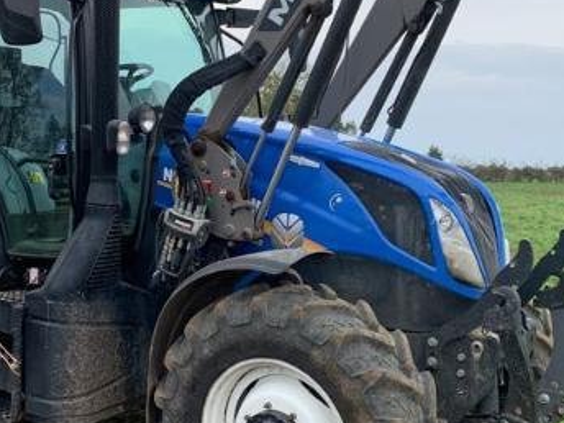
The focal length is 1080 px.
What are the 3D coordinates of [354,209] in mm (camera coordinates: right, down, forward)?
(286, -8, 4309)

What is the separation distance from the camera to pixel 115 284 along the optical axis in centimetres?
464

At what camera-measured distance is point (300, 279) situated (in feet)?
13.6

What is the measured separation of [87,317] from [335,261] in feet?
3.46

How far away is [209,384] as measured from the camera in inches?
157

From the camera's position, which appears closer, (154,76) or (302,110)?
(302,110)

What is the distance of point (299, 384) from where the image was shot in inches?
154

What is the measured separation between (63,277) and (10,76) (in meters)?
1.07

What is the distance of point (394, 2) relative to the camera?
5.10 m

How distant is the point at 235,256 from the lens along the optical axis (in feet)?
14.4

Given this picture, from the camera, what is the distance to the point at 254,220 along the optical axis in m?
4.31

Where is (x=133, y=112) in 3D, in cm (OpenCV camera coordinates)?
(-62, -42, 451)

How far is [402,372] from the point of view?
3675mm

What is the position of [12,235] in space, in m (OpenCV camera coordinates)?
(-1.23, 0.11, 4.86)

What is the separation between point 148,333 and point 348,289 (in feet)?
3.02

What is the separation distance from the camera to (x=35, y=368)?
448 centimetres

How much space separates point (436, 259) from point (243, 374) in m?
0.89

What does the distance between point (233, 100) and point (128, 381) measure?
51.3 inches

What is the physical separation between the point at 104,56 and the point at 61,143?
599 millimetres

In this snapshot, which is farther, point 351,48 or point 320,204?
point 351,48
